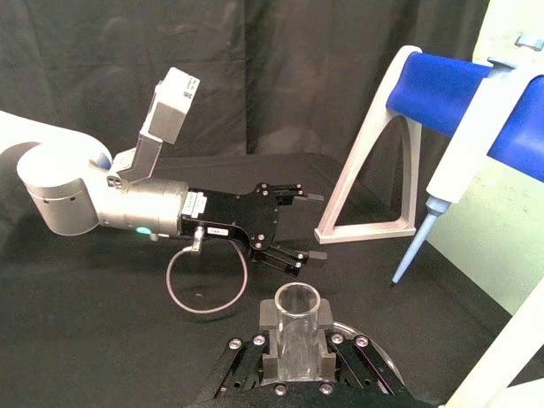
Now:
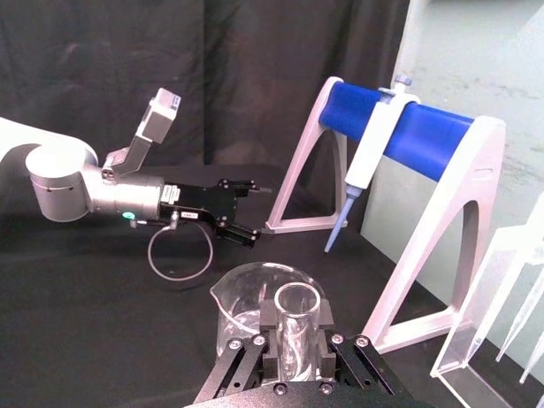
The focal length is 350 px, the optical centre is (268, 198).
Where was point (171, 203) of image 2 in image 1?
[194, 216]
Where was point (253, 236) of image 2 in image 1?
[298, 262]
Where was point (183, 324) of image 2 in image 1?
[207, 371]
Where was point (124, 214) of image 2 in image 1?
[138, 229]
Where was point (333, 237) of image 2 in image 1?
[407, 263]
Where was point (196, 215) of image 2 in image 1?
[226, 232]
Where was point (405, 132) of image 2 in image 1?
[527, 122]
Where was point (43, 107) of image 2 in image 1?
[73, 94]
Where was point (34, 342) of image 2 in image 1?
[28, 388]
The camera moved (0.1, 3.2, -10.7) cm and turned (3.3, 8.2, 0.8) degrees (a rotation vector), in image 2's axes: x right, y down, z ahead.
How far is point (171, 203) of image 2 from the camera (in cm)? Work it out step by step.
In image 1: (194, 216)
Lens distortion: small
With the camera's turn undone = (194, 216) rotated by (-3.3, -8.2, -0.8) degrees = (140, 239)
Parallax in y = 239 - 203 = 36 px
Pixels from centre = 239 - 198 = 41 px
Depth = (focal length * move down - pixels from centre * move ahead) / parallax = (350 * 3.2 - 41 * (-10.7)) / 36 = (1120 - (-438.7)) / 36 = 1558.7 / 36 = 43.3 cm
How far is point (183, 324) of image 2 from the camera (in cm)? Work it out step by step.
In image 1: (207, 371)
Lens distortion: small
With the camera's turn undone = (207, 371) rotated by (-3.3, -8.2, -0.8) degrees = (154, 405)
Parallax in y = 405 - 324 = 81 px
Pixels from centre = 405 - 198 = 207 px
Depth = (focal length * move down - pixels from centre * move ahead) / parallax = (350 * 3.2 - 207 * (-10.7)) / 81 = (1120 - (-2214.9)) / 81 = 3334.9 / 81 = 41.2 cm
